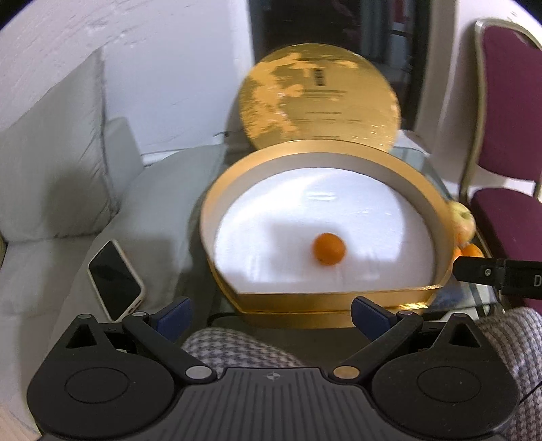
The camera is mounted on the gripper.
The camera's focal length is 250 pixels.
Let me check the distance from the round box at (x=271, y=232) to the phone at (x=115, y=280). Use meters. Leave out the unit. 0.270
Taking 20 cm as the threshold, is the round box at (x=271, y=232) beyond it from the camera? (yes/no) yes
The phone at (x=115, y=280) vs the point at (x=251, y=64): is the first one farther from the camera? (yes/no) no
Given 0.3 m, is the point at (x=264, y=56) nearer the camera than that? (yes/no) no
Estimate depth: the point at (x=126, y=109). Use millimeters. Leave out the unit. 550
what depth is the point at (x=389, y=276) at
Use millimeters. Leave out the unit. 322
